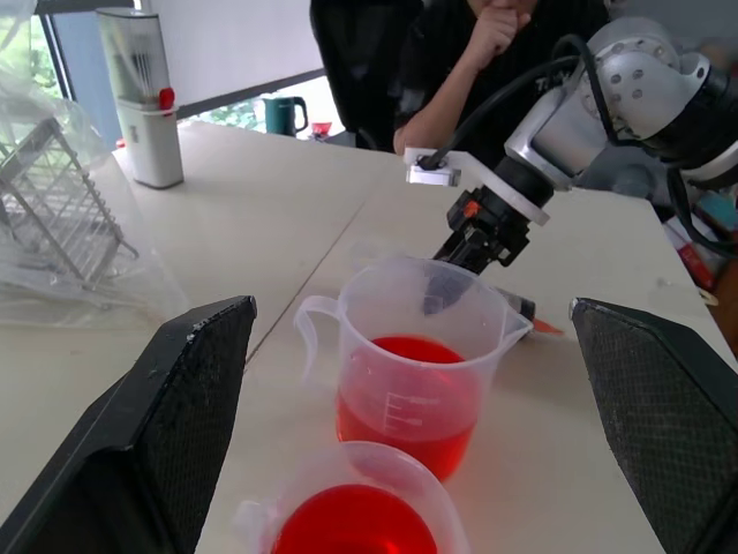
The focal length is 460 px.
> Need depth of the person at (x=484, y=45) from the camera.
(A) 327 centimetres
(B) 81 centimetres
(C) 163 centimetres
B
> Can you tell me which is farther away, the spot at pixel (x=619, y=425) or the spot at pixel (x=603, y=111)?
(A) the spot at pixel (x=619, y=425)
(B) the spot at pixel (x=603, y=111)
B
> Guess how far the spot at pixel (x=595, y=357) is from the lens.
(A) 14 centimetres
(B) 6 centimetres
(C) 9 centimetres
C
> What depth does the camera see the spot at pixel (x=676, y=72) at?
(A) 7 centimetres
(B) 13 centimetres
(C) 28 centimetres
C
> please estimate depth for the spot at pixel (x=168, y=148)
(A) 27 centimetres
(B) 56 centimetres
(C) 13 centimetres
B
